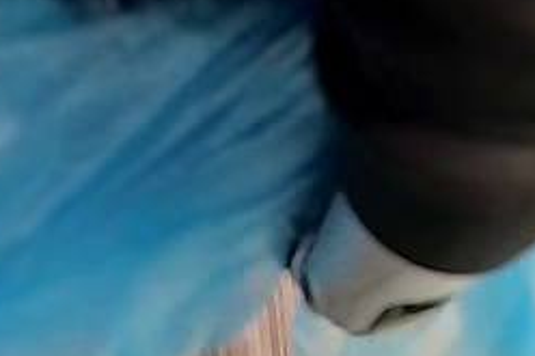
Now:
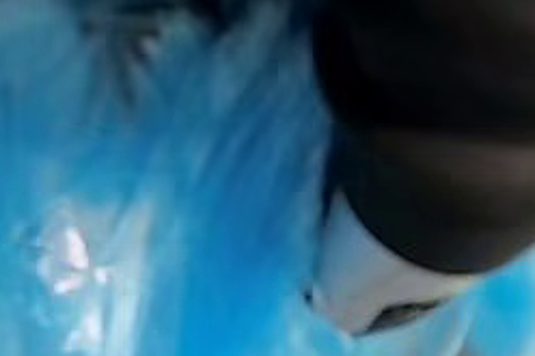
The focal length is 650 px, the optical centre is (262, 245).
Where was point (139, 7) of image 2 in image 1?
moved
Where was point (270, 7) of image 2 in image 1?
moved
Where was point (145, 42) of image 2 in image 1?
moved
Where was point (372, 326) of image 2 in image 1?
on the gripper
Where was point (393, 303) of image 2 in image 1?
on the gripper
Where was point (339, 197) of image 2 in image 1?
on the gripper
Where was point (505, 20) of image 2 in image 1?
on the gripper
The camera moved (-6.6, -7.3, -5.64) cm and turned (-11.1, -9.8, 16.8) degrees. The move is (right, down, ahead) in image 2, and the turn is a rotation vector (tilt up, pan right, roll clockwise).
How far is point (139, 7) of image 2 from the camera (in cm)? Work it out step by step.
Match in image 1: it moved, so can't triangulate
Depth by eye: about 7.9 cm
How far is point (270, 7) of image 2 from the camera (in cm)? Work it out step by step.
Match in image 1: it moved, so can't triangulate
Depth by eye: about 7.9 cm
